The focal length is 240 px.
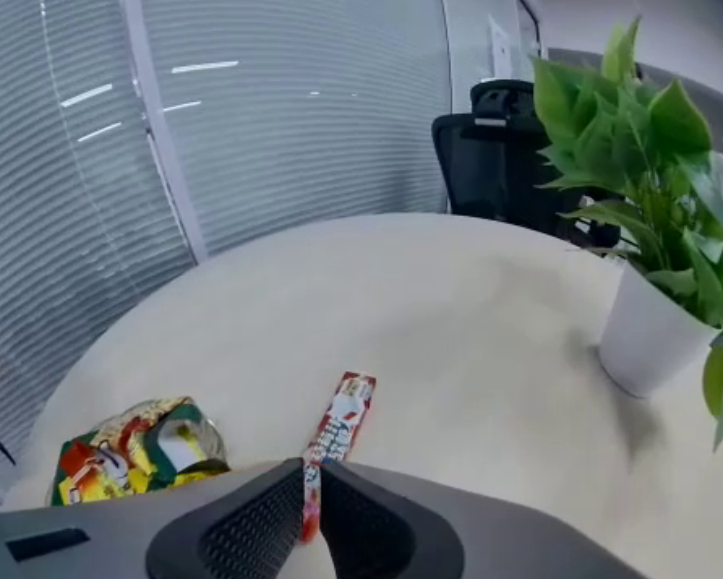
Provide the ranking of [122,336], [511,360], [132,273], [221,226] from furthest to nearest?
[221,226], [132,273], [122,336], [511,360]

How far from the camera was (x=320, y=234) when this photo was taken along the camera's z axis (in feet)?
1.690

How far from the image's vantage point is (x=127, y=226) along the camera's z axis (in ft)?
1.182

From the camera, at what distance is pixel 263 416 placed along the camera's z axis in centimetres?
15.4

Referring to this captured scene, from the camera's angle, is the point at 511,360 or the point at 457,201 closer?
the point at 511,360

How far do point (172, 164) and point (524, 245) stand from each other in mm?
698

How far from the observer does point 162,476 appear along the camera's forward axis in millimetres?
73

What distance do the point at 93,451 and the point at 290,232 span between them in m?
0.526

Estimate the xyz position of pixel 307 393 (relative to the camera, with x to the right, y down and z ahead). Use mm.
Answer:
(-41, 80, 174)

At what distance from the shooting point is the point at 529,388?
0.179 meters

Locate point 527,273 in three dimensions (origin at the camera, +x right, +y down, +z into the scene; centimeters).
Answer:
(25.0, -3.2, 35.3)

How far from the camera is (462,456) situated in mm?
133

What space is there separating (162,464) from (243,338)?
0.161 m

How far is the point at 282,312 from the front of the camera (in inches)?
10.74

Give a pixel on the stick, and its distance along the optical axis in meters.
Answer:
(346,407), 0.151 meters

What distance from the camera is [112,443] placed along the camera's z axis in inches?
3.12

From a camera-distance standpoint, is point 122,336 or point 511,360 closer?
point 511,360

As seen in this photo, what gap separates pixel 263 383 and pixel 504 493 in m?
0.193
